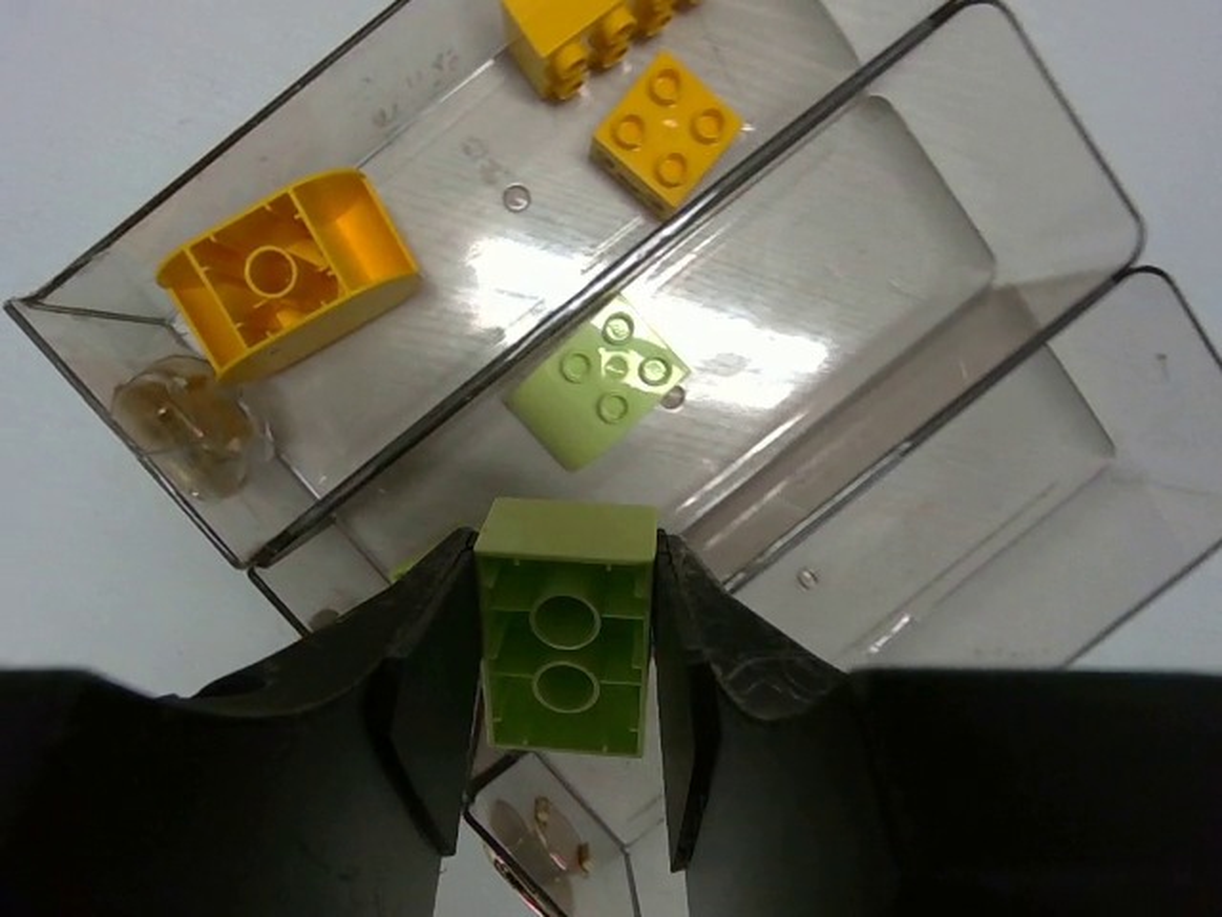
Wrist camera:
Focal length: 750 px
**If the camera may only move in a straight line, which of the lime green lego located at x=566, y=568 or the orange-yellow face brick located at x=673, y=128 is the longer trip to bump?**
the orange-yellow face brick

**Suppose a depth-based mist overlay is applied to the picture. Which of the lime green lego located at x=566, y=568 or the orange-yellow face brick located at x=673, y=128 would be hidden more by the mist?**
the orange-yellow face brick

